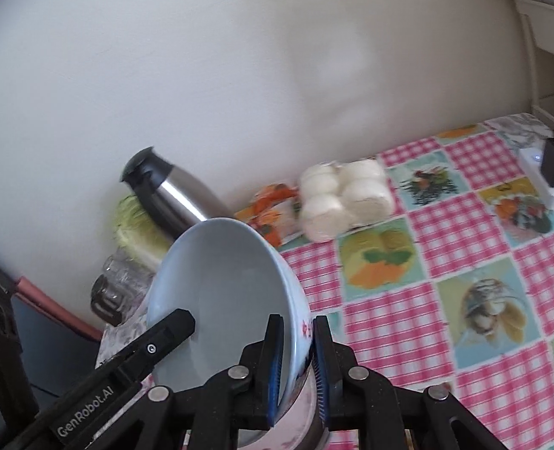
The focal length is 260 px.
**What's the range from the camera to the bowl seen at 225,294? Measure in metres.**
0.147 metres

**What's the range from the camera to point 272,41? Measure in metres.**
0.386 metres

**What's the range from the camera to point 391,445? Measure in metres.**
0.039 metres

**What's the range from the camera to point 464,182? Measure in metres.**
0.340 metres

**What's the range from the camera to point 128,288? Measure in metres.**
0.578 metres

**What's the range from the camera to point 198,246? Measure in metres.**
0.146 metres

**Quick one: depth of point 236,181? Measure in metres.**
0.601 metres

**Could you work out the distance between the bowl seen at 225,294 and point 391,445? Measure in metres.**
0.122 metres

